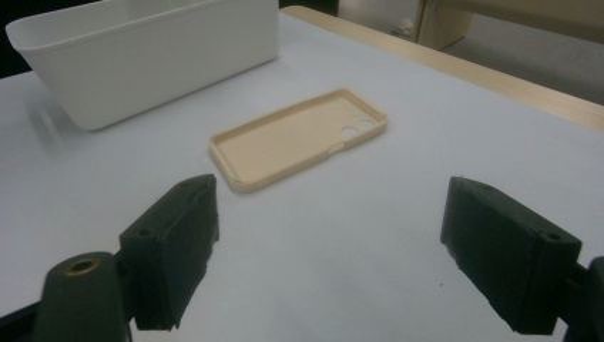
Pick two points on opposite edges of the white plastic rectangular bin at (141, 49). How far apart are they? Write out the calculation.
Actual size: about 25.9 cm
Opposite edges: (41, 77), (279, 25)
Apparent size = sqrt((279 - 41)^2 + (77 - 25)^2) = 244 px
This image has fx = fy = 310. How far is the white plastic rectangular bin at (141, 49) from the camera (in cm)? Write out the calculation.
Depth = focal length * actual size / apparent size = 310 * 25.9 / 244 = 32.9 cm
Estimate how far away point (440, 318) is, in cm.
18.3
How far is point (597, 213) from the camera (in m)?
0.227
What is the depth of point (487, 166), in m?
0.269
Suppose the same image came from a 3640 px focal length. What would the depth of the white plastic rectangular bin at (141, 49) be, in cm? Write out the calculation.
Depth = focal length * actual size / apparent size = 3640 * 25.9 / 244 = 386.4 cm
